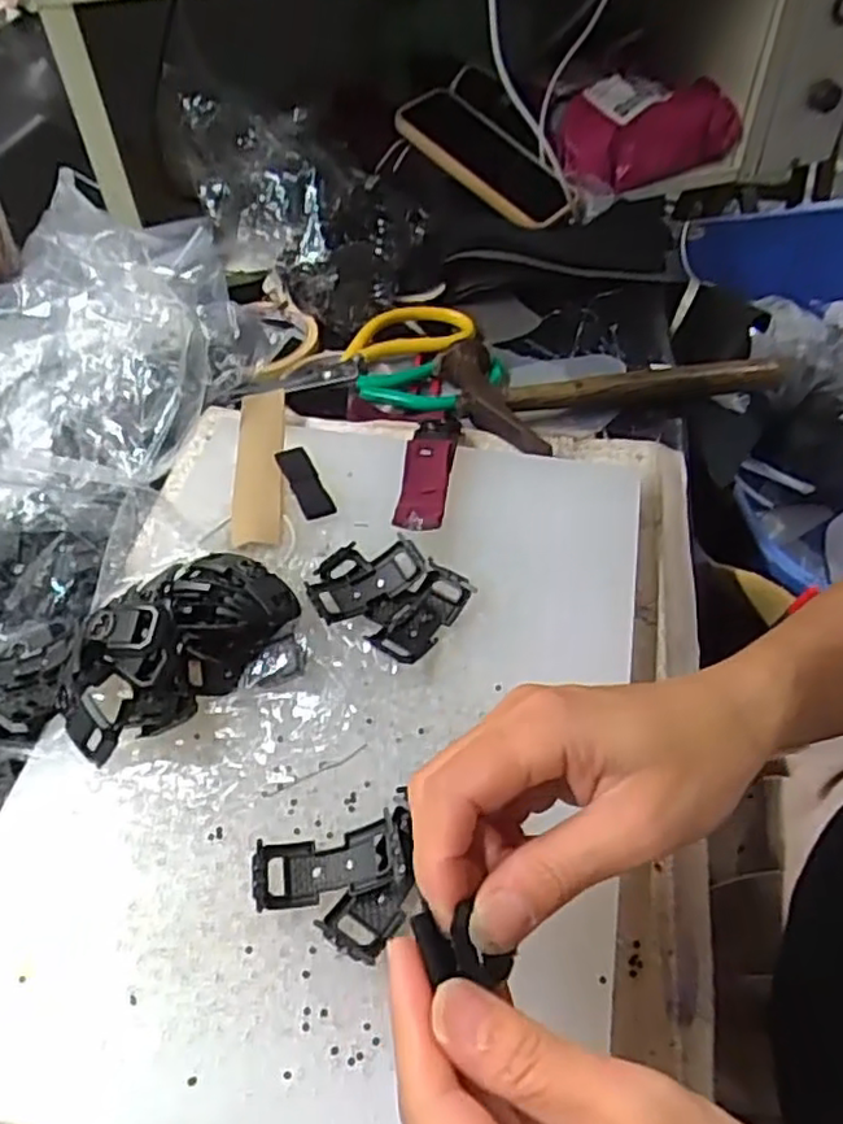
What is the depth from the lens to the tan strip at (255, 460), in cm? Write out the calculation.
Edges: (260, 393), (256, 547)
True span across the view ≈ 9.0 cm
Span in pixels = √((260 − 256)² + (547 − 393)²) = 154 px
Focal length ≈ 800 px
Depth = focal length × true span ÷ span in pixels = 800 × 9.0 ÷ 154 = 46.8 cm
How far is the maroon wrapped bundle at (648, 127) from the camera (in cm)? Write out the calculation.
Edges: (560, 162), (733, 102)
True span across the view ≈ 16.6 cm
Span in pixels = √((733 − 560)² + (162 − 102)²) = 183 px
Depth = focal length × true span ÷ span in pixels = 800 × 16.6 ÷ 183 = 72.6 cm
